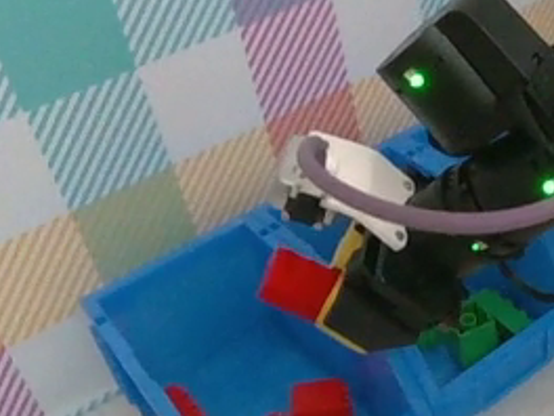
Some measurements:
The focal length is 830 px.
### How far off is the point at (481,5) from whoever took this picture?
about 37.8 centimeters

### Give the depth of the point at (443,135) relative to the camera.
about 40.1 centimeters

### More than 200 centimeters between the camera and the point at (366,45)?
no

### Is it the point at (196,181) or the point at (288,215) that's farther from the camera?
the point at (196,181)

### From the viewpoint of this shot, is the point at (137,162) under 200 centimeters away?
yes

